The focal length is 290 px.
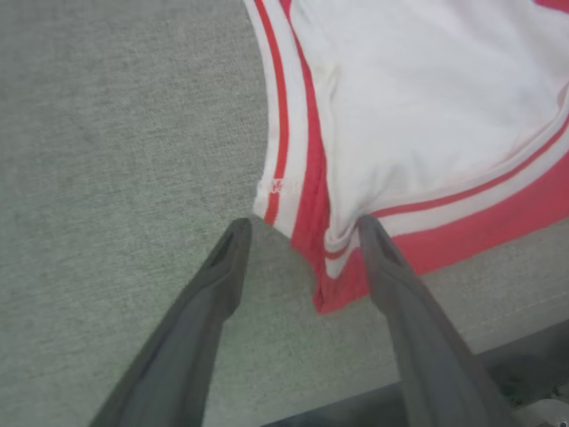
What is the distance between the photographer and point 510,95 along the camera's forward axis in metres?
0.11

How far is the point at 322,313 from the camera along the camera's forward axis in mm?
115

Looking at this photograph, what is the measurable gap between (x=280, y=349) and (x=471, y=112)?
0.13 meters

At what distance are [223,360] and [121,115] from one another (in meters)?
0.11

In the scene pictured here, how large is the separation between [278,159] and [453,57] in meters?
0.09

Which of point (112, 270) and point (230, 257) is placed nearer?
point (230, 257)

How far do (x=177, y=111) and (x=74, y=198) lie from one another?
52 mm

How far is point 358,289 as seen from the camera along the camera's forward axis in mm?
113

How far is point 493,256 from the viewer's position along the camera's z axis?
0.11m

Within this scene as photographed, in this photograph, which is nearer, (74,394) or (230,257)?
(230,257)

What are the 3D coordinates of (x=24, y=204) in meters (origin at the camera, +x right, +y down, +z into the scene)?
(-0.101, -0.003, 0.122)

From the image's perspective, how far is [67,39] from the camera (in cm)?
13.0

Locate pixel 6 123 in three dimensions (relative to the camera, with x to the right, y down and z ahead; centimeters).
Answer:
(-11.4, -3.7, 12.6)

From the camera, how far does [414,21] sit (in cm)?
11.9

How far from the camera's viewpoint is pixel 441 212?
0.366 ft

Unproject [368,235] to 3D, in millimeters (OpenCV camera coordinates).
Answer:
(27, 7, 91)

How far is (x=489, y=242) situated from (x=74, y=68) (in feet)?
0.62

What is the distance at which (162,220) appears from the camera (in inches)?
4.64

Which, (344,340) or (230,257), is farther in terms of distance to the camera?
(344,340)

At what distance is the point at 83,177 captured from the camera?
0.399 feet

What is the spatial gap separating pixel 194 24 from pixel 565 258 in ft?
0.63
